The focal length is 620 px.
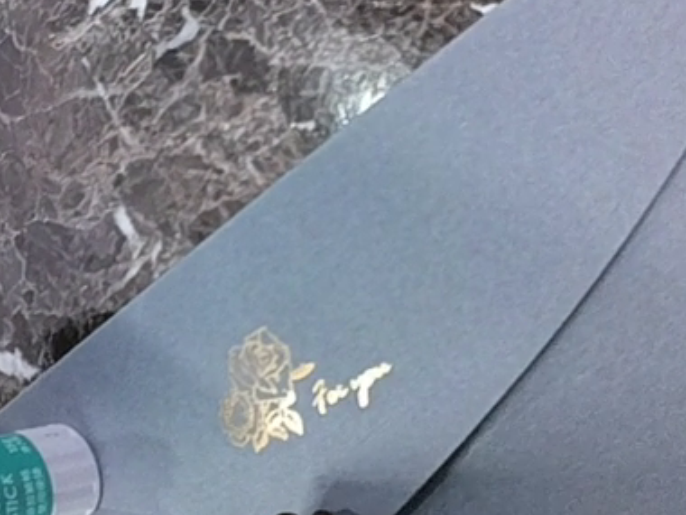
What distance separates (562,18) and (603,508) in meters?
0.070

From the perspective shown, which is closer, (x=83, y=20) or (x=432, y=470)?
(x=432, y=470)

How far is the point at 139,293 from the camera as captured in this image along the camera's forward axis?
0.389 ft

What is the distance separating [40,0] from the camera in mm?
137

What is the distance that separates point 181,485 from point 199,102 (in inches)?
2.96

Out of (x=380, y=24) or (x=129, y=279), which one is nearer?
(x=380, y=24)

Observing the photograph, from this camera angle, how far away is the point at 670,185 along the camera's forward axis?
2.96 inches

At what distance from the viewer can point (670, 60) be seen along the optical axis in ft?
0.244

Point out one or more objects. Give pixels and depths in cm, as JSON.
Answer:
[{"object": "gold rose emblem", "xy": [264, 393], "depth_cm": 10.5}]

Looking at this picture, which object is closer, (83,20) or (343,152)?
(343,152)

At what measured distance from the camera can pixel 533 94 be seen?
8.4cm

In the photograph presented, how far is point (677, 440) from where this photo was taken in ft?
0.243

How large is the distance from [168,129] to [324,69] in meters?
0.035

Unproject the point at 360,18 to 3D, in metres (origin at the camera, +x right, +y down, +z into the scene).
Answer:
(0.003, -0.039, 0.097)

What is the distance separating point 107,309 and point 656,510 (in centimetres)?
10.9

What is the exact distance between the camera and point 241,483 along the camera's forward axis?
0.353 feet

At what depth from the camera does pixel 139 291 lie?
12.0 centimetres

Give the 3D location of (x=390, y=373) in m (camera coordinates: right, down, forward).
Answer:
(0.007, 0.018, 0.094)
